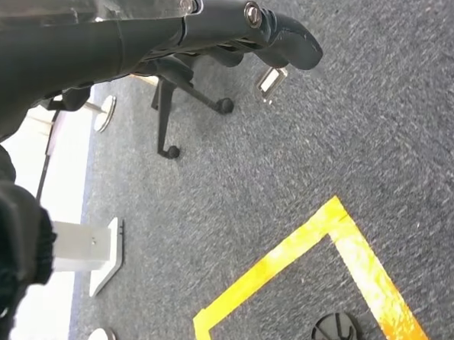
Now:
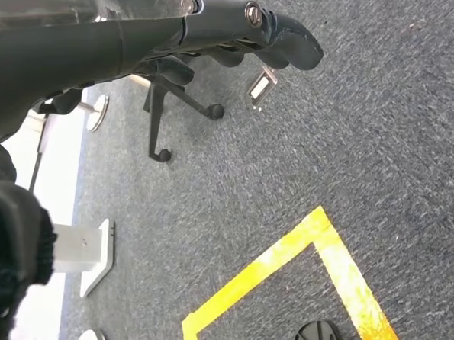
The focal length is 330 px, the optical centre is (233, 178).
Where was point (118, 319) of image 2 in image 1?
[128, 318]
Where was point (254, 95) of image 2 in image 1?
[264, 88]
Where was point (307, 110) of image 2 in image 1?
[319, 101]
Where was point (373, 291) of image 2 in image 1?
[394, 281]
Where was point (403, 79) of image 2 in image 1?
[420, 64]
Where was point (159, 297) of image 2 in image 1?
[169, 294]
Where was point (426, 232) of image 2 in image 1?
[449, 218]
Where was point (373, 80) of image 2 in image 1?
[388, 66]
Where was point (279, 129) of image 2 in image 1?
[291, 120]
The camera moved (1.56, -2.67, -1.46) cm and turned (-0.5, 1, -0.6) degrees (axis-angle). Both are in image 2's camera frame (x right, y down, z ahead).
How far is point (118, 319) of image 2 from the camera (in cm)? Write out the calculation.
Same point in image 1: (128, 318)
Lens distortion: small
Without the rotation = (128, 318) rotated by (0.5, -1, 0.6) degrees = (121, 314)
Shift in y = 314 − 319 = -5 px, too small to triangulate
Estimated depth ≈ 121.2 cm
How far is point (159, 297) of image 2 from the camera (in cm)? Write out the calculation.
Same point in image 1: (169, 294)
Lens distortion: small
Without the rotation = (169, 294) rotated by (0.5, -1, 0.6) degrees = (162, 290)
Shift in y = 290 − 297 = -7 px, too small to triangulate
Estimated depth ≈ 106.3 cm
